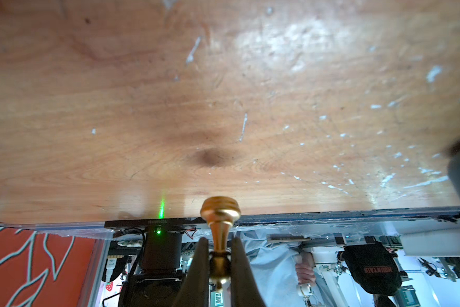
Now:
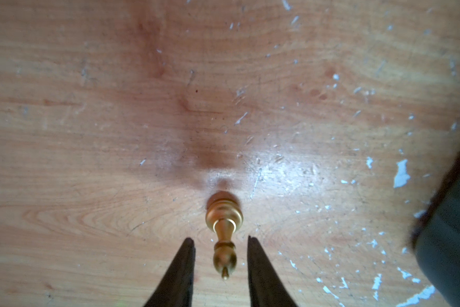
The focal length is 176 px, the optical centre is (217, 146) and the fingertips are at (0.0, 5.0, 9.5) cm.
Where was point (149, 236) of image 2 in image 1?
[150, 178]
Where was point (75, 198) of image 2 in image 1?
[60, 166]
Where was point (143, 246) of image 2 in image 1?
[149, 183]
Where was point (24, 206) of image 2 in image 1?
[27, 176]
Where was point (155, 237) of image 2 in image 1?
[155, 178]
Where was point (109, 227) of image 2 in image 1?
[110, 178]
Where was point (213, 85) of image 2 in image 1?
out of view
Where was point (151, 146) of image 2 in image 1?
[88, 115]
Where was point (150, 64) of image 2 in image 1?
out of view
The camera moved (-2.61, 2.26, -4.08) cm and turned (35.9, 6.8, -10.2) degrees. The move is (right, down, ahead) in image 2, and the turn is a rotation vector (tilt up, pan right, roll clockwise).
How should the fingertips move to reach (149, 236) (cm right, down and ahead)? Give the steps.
In image 1: (150, 178)
Lens distortion: small
Corrected for the turn = (150, 178) rotated by (-35.9, -6.8, 10.2) degrees = (71, 313)
Disparity in x = 71 - 149 = -78 px
Pixels from centre = 71 - 217 = -146 px
Depth = (focal length × move right - pixels from centre × move ahead) / disparity = (176 × (-2.61) - (-146) × (-4.08)) / (-78) = (-459.36 - 595.68) / (-78) = -1055.04 / (-78) = 13.5 cm
Right of the camera ≈ -5.2 cm
Down from the camera ≈ 6.5 cm
From the fingertips = (right, down, depth) - fingertips = (-5.2, 6.5, 13.5) - (0.0, 5.0, 9.5) = (-5.2, 1.5, 4.0) cm
Between the fingers? no
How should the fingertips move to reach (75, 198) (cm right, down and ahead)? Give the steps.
In image 1: (60, 166)
Lens distortion: small
Corrected for the turn = (60, 166) rotated by (-35.9, -6.8, 10.2) degrees = (-53, 270)
Disparity in x = -53 - 75 = -128 px
Pixels from centre = -53 - 217 = -270 px
Depth = (focal length × move right - pixels from centre × move ahead) / disparity = (176 × (-2.61) - (-270) × (-4.08)) / (-128) = (-459.36 - 1101.6) / (-128) = -1560.96 / (-128) = 12.2 cm
Right of the camera ≈ -9.9 cm
Down from the camera ≈ 3.4 cm
From the fingertips = (right, down, depth) - fingertips = (-9.9, 3.4, 12.2) - (0.0, 5.0, 9.5) = (-9.9, -1.6, 2.7) cm
Between the fingers? no
